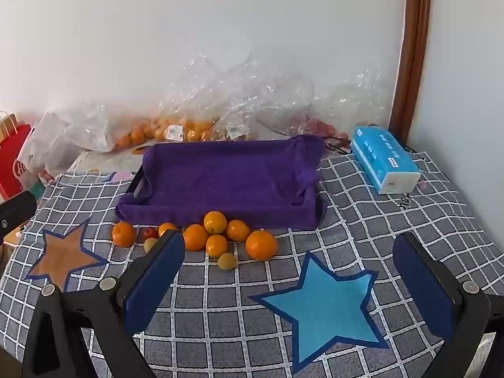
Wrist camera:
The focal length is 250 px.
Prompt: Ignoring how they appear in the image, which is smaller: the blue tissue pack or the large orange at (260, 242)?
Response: large orange

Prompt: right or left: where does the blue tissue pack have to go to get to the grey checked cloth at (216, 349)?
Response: left

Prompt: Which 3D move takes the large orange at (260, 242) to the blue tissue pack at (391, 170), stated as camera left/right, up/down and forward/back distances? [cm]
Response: 21.8 to the right; 9.2 up; 9.3 forward

